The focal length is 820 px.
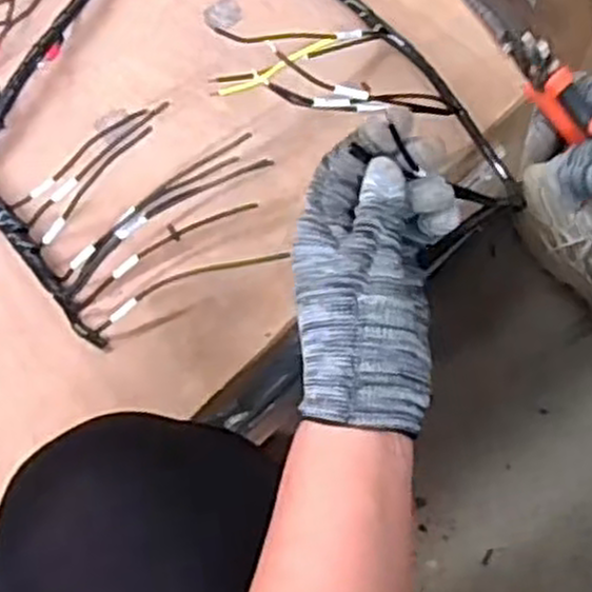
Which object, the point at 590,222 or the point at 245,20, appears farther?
the point at 245,20

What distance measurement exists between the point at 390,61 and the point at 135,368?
0.264 m

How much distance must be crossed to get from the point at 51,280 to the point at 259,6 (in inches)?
9.13

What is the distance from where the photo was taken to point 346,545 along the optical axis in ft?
1.169

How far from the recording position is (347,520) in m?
0.359

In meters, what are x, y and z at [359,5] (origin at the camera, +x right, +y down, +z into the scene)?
(0.044, -0.202, 0.556)

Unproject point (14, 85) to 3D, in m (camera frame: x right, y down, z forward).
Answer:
(-0.187, -0.144, 0.588)

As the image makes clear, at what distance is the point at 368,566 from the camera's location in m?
0.356

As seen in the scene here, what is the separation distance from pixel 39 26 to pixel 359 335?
1.230 feet

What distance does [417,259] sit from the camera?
433mm

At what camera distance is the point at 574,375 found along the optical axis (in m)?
0.797

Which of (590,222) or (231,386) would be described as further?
(231,386)

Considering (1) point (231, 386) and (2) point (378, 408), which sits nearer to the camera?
(2) point (378, 408)

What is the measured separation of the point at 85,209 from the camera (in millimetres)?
578

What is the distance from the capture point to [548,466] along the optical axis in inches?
30.82

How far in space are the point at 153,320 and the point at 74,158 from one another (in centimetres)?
11.5

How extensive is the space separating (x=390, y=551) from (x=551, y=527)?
461mm

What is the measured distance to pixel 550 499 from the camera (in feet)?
2.541

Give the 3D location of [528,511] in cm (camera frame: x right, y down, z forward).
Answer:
(22.1, 20.4, 77.5)

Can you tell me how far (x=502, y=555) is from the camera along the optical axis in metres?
0.771

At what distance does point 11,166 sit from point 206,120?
13.2 cm
